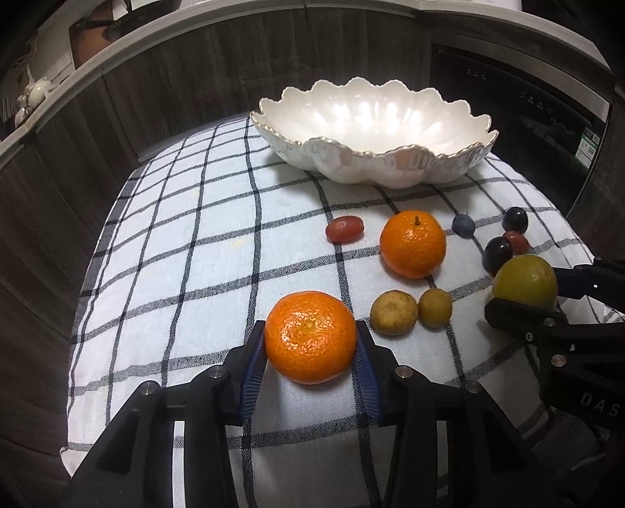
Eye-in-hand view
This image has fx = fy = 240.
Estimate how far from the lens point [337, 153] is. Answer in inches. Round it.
around 6 in
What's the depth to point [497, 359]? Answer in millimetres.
around 107 mm
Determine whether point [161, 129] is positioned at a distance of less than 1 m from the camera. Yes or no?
yes
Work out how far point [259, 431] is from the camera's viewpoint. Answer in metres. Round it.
around 0.10 m
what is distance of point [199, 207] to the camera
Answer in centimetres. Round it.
around 23 cm
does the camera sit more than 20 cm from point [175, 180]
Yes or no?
yes
